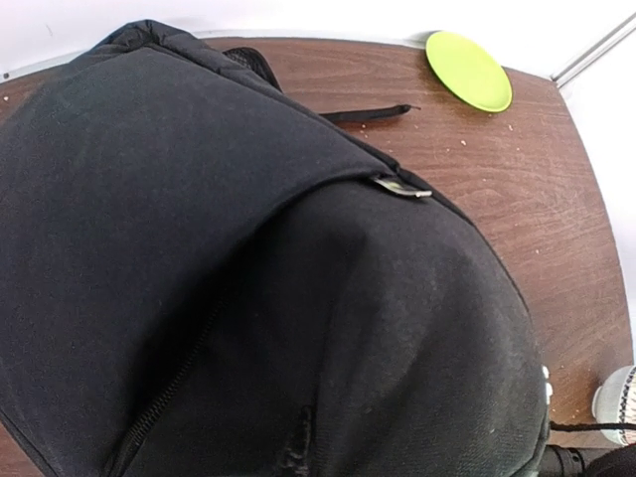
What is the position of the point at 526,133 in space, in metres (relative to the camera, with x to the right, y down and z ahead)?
(0.307, -0.177, 0.431)

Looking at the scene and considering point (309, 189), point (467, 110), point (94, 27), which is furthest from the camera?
point (467, 110)

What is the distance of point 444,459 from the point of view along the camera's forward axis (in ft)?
0.215

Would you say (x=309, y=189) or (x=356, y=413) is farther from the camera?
(x=309, y=189)

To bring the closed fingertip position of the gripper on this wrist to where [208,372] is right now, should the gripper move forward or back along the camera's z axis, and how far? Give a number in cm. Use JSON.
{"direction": "forward", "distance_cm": 1.9}

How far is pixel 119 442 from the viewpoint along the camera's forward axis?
0.302 ft

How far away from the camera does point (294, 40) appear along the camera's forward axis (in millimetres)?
363

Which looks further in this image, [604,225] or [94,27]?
[604,225]

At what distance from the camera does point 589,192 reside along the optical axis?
0.449 metres

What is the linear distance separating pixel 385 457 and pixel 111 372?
0.091 metres

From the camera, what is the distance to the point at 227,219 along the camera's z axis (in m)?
0.117

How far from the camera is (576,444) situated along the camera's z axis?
0.338m

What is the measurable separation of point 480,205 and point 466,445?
35.3cm

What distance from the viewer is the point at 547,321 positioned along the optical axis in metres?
0.361

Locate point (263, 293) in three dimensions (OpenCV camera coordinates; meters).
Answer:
(-0.023, 0.017, 0.121)

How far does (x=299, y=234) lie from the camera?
0.121 metres

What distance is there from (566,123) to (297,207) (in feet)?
2.019

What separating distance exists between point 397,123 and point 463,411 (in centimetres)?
35.1

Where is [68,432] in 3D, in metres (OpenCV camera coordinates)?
(-0.091, 0.065, 0.081)

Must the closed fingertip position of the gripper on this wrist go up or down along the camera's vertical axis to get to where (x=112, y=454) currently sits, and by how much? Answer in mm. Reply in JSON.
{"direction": "down", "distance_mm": 23}

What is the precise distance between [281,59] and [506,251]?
35.3 centimetres

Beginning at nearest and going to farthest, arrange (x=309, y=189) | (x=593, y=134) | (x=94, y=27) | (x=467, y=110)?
(x=309, y=189) < (x=94, y=27) < (x=467, y=110) < (x=593, y=134)

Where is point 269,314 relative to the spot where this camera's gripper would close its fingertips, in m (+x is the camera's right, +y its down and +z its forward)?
(-0.022, -0.029, 0.026)

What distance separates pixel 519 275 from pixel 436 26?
371mm

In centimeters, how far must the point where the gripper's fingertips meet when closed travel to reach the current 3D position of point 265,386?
3.0

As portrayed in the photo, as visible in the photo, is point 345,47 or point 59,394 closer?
point 59,394

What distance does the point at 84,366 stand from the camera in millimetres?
88
